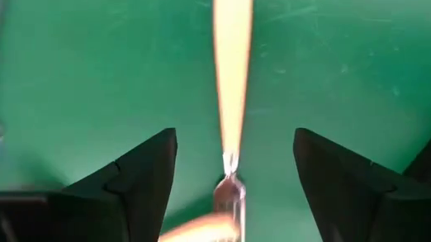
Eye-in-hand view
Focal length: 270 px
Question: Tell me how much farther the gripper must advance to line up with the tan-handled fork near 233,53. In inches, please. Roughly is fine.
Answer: 2 inches

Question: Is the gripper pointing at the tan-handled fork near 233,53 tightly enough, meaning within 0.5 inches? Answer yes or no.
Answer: no

